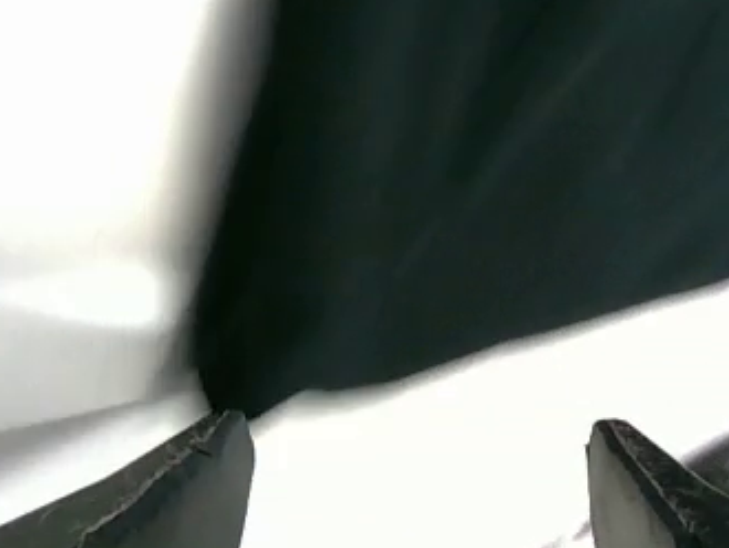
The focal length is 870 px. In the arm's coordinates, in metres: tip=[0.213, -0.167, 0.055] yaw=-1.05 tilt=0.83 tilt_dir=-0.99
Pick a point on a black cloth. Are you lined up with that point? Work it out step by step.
Black cloth: pixel (584, 29)
Going straight down, the gripper lands at: (294, 341)
Offset right in the picture ≈ 0.080 m
Offset up in the picture ≈ 0.033 m
Picture right, in the arm's axes = (cos(yaw), sin(yaw)) = (cos(-1.05), sin(-1.05)) = (0.498, -0.867)
Picture up, in the arm's axes = (-sin(yaw), cos(yaw)) = (0.867, 0.498)
Move = offset right × picture right + offset up × picture up = 0.080 × (0.498, -0.867) + 0.033 × (0.867, 0.498) = (0.068, -0.053) m
Goal = tip + move = (0.213, -0.167) + (0.068, -0.053) = (0.281, -0.220) m
Length of the move = √(0.068² + (-0.053)²) = 0.086 m
Lined up (within 0.02 m)? 0.086 ≥ 0.02, so no
